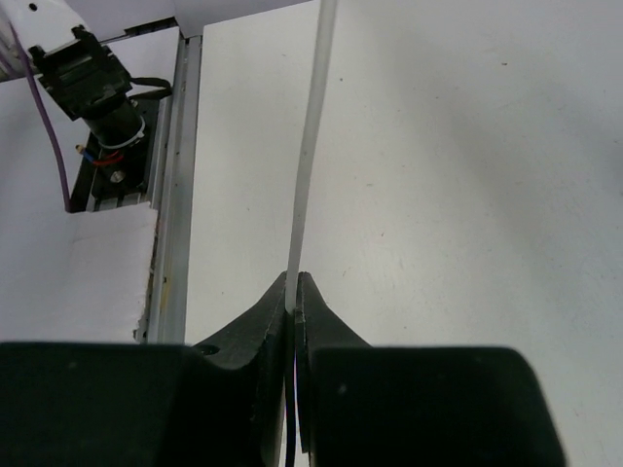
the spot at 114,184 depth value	47.4 cm
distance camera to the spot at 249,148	47.9 cm
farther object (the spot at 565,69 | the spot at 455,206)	The spot at 565,69
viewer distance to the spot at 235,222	41.7 cm
